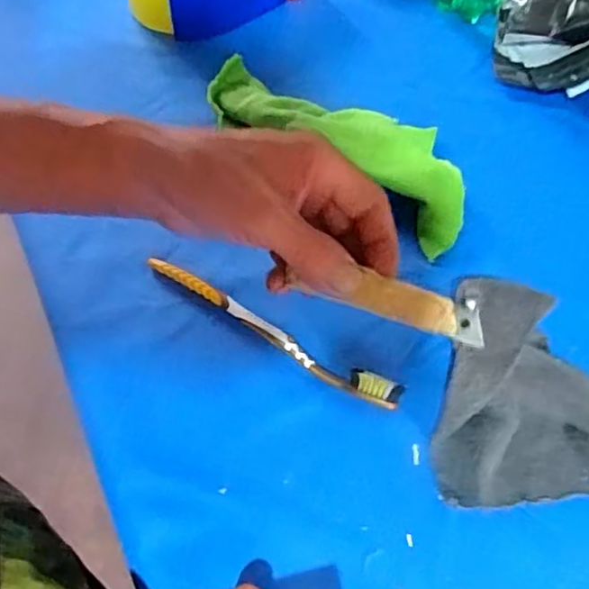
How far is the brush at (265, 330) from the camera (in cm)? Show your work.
Edges: (149, 267), (399, 401)
Actual span across the line of sight ≈ 17.4 cm
Span in pixels = √((399 − 149)² + (401 − 267)²) = 284 px
Focal length ≈ 650 px
Depth = focal length × actual span / span in pixels = 650 × 17.4 / 284 = 39.8 cm
